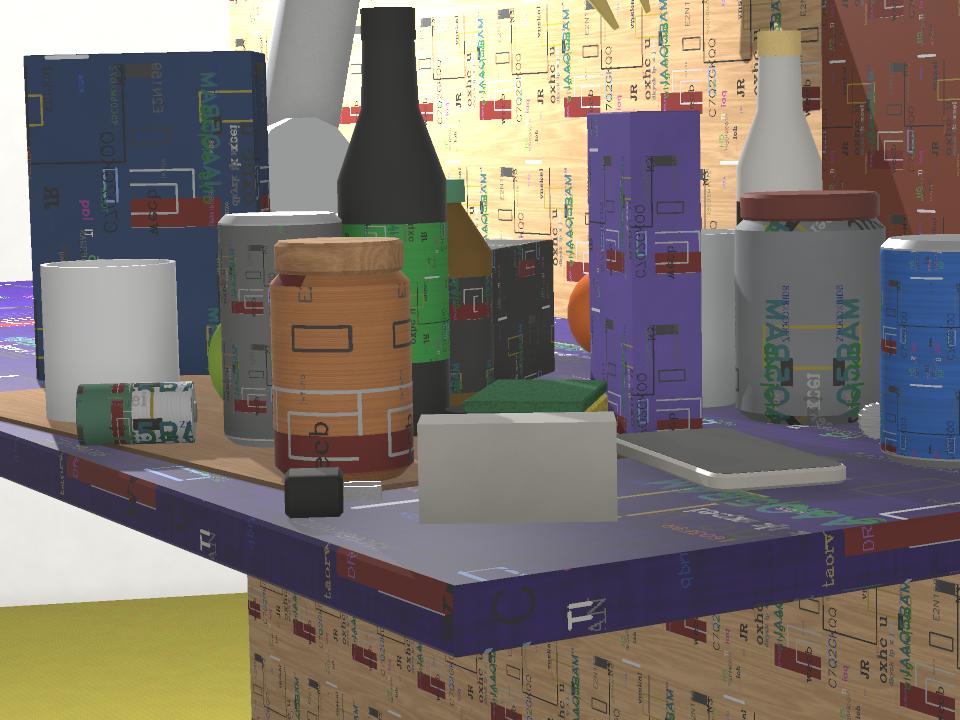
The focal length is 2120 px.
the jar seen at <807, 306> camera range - 116.8 centimeters
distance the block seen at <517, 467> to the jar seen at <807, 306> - 32.3 centimeters
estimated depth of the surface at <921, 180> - 123.7 centimeters
